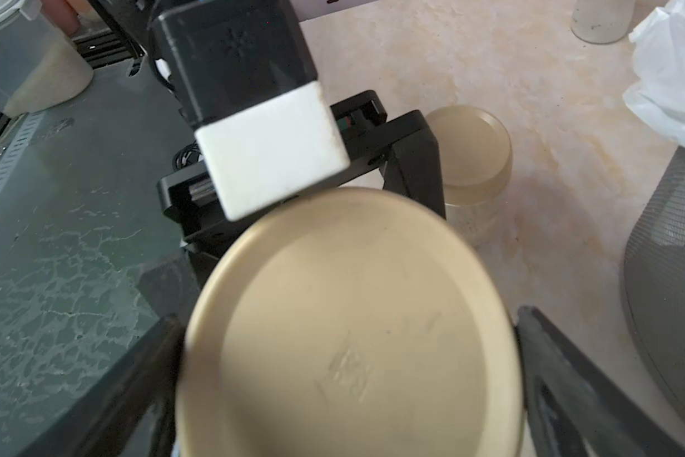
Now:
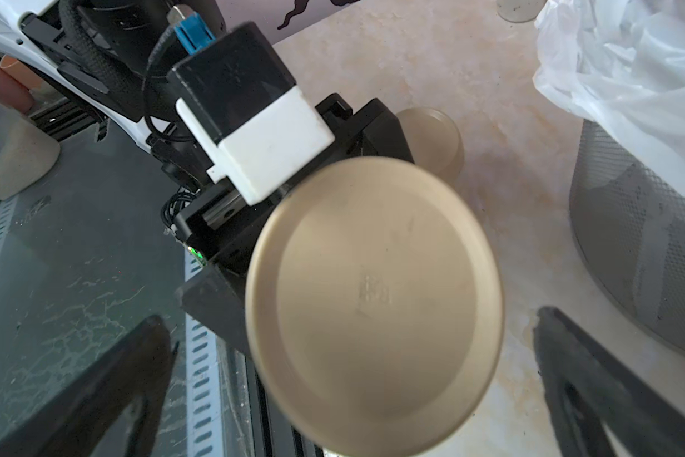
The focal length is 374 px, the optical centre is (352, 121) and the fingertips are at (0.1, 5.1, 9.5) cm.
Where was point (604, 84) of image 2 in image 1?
out of view
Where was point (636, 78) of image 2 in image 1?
out of view
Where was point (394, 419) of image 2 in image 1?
out of view
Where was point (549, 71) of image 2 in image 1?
[654, 87]
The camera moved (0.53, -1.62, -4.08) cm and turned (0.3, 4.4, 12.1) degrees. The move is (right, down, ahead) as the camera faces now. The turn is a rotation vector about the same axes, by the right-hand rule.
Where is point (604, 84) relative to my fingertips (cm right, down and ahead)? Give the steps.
Same point in image 1: out of view, so can't triangulate
Depth by eye ≈ 18.5 cm
Right of the camera = (x - centre x) × depth / focal length = (604 - 352) × 18.5 / 374 = 12.5 cm
Down from the camera = (y - centre y) × depth / focal length = (84 - 121) × 18.5 / 374 = -1.8 cm
Offset = (right, down, depth) - fingertips = (12.5, -1.8, 18.5) - (0.1, 5.1, 9.5) = (12.4, -6.9, 9.0) cm
Between the fingers? no
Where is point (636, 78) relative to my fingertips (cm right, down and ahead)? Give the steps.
Same point in image 1: out of view, so can't triangulate
Depth by eye ≈ 15.7 cm
Right of the camera = (x - centre x) × depth / focal length = (636 - 352) × 15.7 / 374 = 11.9 cm
Down from the camera = (y - centre y) × depth / focal length = (78 - 121) × 15.7 / 374 = -1.8 cm
Offset = (right, down, depth) - fingertips = (11.9, -1.8, 15.7) - (0.1, 5.1, 9.5) = (11.8, -6.9, 6.2) cm
Between the fingers? no
